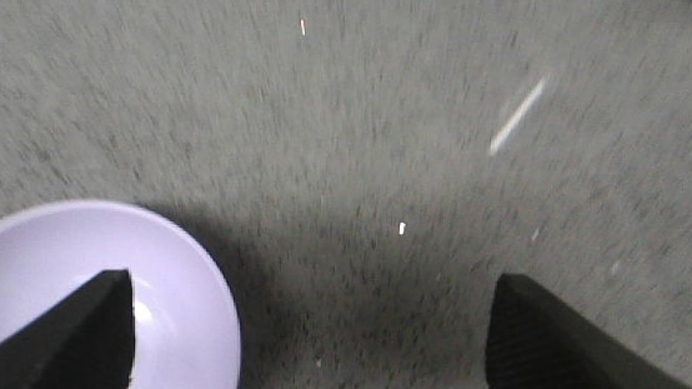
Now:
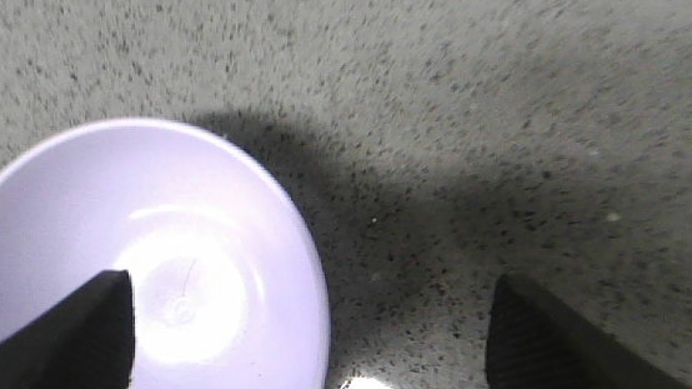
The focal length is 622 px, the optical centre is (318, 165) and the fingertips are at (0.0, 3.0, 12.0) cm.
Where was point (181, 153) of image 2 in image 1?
[112, 229]
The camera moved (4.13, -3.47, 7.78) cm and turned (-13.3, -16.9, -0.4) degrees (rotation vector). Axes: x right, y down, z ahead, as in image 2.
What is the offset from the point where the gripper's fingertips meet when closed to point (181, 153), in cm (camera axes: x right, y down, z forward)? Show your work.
Same point in image 1: (112, 229)
Lens distortion: small
Corrected for the turn = (112, 229) rotated by (13.3, 16.9, 0.4) degrees = (303, 83)
Parallax in x = 303 - 181 = 122 px
Pixels from centre = 303 - 318 = -15 px
Depth = (focal length · move right - pixels from centre · move ahead) / parallax = (622 · 4.13 - (-15) · 7.78) / 122 = (2568.86 - (-116.7)) / 122 = 2685.56 / 122 = 22.0 cm
Right of the camera = (x - centre x) · depth / focal length = (181 - 318) · 22.0 / 622 = -4.8 cm
Down from the camera = (y - centre y) · depth / focal length = (153 - 165) · 22.0 / 622 = -0.4 cm
Offset = (right, down, depth) - fingertips = (-4.8, -0.4, 22.0) - (0.0, 3.0, 12.0) = (-4.8, -3.4, 10.0) cm
Between the fingers? no
